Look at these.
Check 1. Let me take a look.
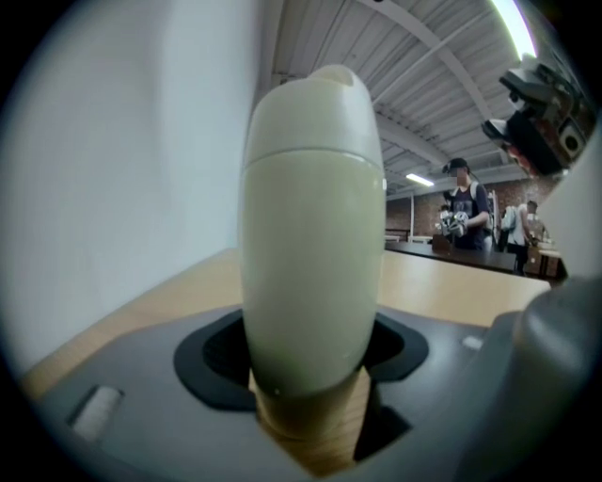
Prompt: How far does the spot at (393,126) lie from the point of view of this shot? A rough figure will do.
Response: roughly 1.9m

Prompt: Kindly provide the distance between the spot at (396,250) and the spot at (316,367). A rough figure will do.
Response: roughly 1.0m

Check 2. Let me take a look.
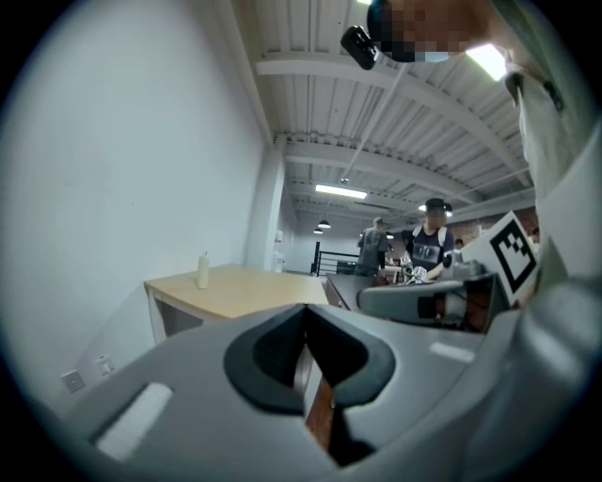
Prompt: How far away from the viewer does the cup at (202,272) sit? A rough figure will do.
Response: roughly 0.7m

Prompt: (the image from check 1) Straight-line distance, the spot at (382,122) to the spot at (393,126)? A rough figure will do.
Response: roughly 0.3m

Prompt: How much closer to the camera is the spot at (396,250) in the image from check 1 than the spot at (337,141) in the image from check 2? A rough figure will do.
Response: 1.3m

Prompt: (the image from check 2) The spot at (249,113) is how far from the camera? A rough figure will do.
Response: roughly 1.2m

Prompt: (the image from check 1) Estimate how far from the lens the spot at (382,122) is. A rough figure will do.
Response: roughly 1.8m

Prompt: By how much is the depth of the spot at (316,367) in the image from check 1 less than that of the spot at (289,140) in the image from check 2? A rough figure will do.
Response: 2.2m

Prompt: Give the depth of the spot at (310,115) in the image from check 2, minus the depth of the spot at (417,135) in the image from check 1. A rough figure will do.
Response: -0.3m

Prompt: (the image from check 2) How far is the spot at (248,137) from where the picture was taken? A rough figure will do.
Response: roughly 1.4m

